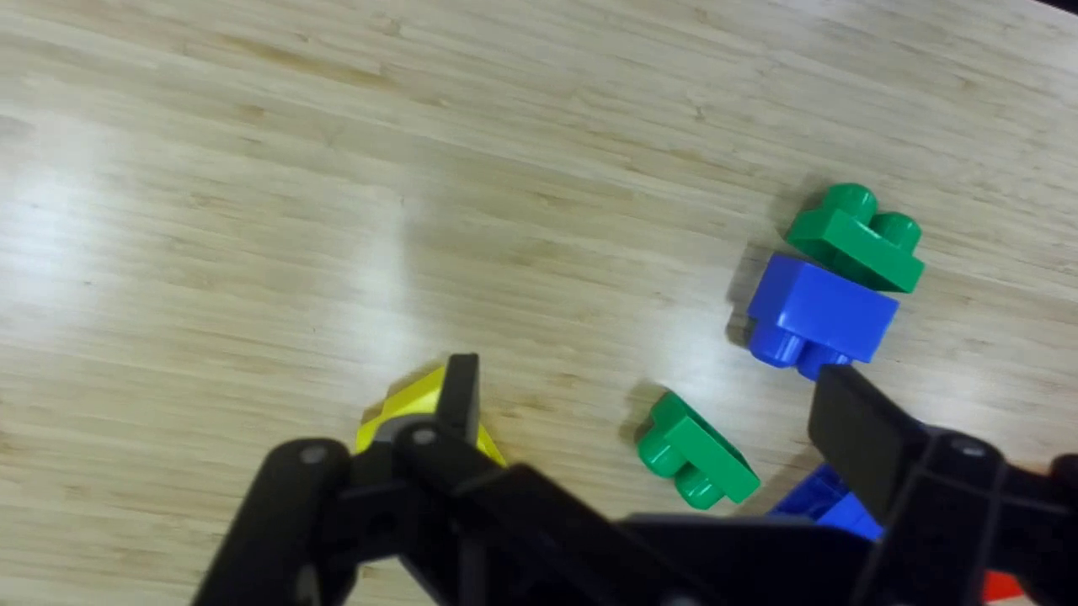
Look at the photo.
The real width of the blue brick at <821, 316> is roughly 7.0 cm.
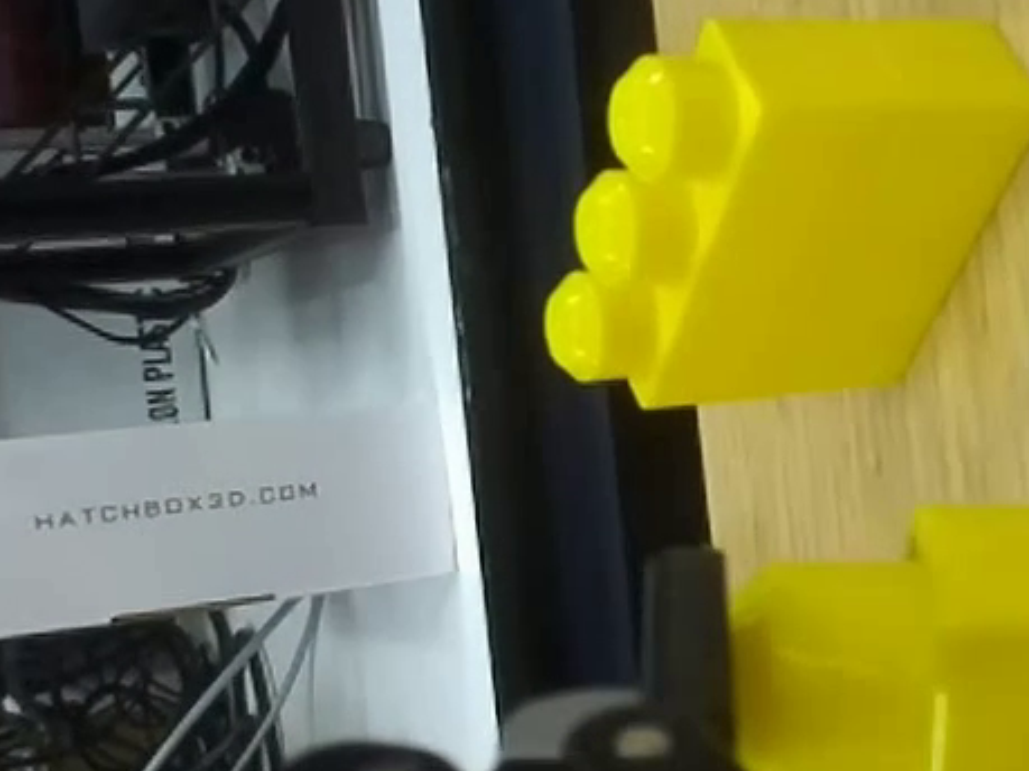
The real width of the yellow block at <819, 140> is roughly 10.3 cm.
